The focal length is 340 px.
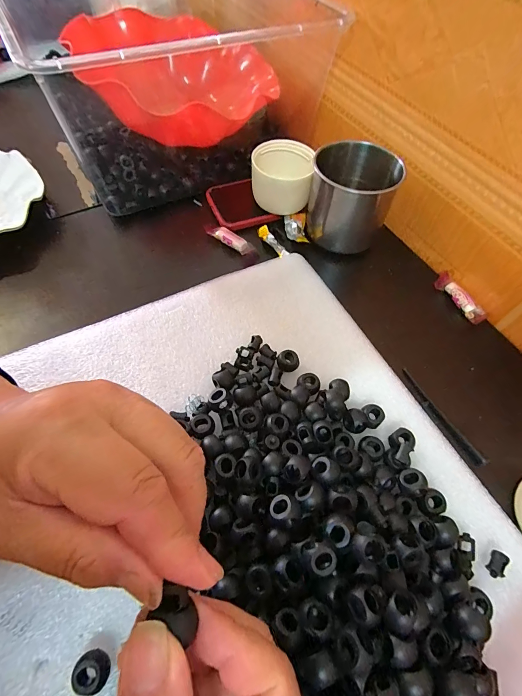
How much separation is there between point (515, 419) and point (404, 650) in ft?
0.785

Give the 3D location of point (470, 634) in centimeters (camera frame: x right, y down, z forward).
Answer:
(10.7, 14.6, 17.4)

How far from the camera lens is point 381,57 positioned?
32.4 centimetres

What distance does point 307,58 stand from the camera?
42.9 cm

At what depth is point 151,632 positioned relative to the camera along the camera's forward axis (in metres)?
0.109

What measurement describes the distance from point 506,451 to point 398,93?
0.350 m

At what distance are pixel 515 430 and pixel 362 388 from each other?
0.160 m

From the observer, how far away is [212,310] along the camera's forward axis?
304mm

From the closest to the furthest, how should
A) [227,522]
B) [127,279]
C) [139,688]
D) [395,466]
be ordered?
[139,688] → [227,522] → [395,466] → [127,279]

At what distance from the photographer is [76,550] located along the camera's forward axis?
0.367 feet

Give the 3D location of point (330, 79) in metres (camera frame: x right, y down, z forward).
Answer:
(0.076, -0.296, 0.374)

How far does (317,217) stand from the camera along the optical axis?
1.145 feet

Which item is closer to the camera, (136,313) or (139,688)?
(139,688)

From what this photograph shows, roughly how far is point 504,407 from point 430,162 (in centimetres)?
24.1

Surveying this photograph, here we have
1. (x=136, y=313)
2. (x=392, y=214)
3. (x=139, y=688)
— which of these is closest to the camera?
(x=139, y=688)

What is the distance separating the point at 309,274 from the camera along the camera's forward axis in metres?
0.338

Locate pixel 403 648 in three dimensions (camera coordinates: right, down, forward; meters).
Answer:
(0.067, 0.142, 0.160)

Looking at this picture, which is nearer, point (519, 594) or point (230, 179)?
point (519, 594)

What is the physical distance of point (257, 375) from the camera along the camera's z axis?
0.876 ft

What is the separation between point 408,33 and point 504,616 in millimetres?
438

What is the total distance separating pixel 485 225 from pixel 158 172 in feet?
1.100

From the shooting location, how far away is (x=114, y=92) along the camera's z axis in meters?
0.343

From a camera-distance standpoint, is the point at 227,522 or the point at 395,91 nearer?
the point at 227,522
